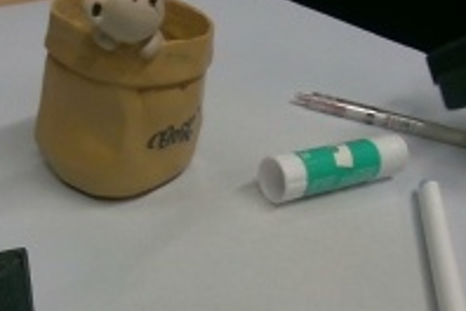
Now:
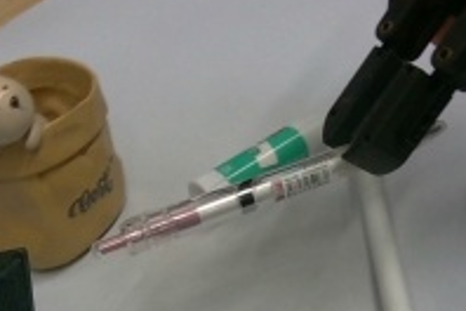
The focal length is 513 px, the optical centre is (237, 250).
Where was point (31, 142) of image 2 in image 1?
[147, 51]
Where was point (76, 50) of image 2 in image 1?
hidden
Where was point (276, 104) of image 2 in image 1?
[344, 126]
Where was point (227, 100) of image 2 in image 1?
[297, 109]
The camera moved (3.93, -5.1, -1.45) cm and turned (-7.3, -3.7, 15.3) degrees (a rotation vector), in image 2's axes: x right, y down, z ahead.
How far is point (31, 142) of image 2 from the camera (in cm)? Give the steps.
In image 1: (147, 51)
Lens distortion: small
Without the rotation = (147, 51) rotated by (7.3, 3.7, -15.3) degrees = (116, 4)
Disparity in y = 4 - 142 = -138 px
Pixels from centre = 4 - 250 = -246 px
Depth = (focal length · move down - pixels from centre · move ahead) / disparity = (513 · (-5.1) - (-246) · (-1.45)) / (-138) = (-2616.3 - 356.7) / (-138) = -2973 / (-138) = 21.5 cm
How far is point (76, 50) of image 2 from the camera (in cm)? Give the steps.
In image 1: hidden, so can't triangulate
Estimated depth ≈ 42.9 cm
